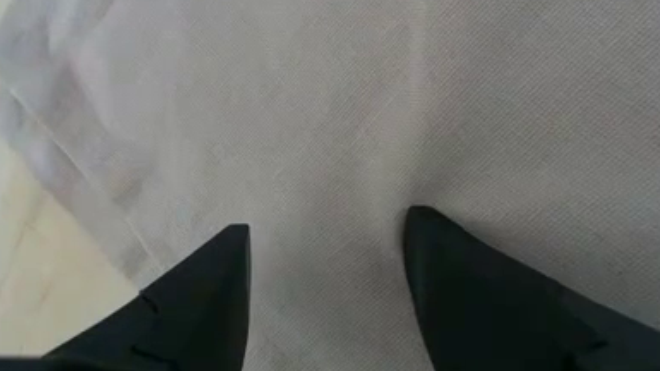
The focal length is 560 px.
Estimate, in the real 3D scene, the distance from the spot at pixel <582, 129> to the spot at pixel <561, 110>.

Just about 4 mm.

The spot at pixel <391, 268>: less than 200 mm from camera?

yes

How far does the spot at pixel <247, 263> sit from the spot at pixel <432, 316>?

It's about 34 mm.

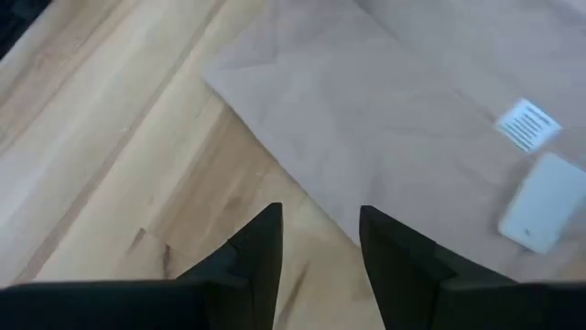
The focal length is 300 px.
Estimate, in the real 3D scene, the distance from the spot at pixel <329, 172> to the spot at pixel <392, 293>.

Just about 120 mm.

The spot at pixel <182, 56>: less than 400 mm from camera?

yes

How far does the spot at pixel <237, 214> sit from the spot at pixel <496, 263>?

It's about 159 mm.

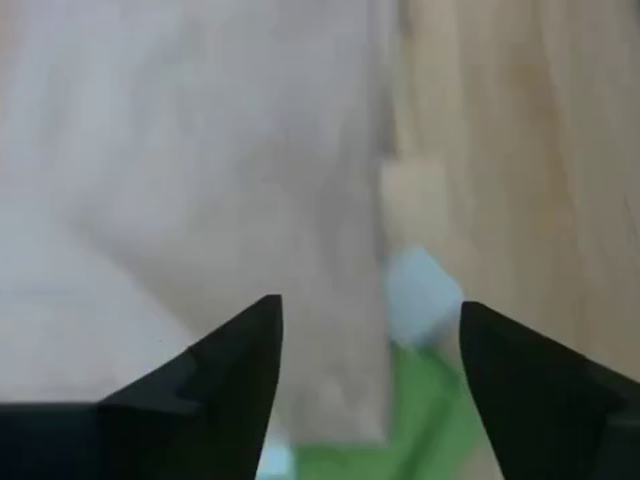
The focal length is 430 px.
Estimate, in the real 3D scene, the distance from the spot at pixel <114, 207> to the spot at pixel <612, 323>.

Just about 252 mm.

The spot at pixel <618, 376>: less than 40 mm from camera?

no

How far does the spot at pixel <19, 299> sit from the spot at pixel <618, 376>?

It's about 268 mm.

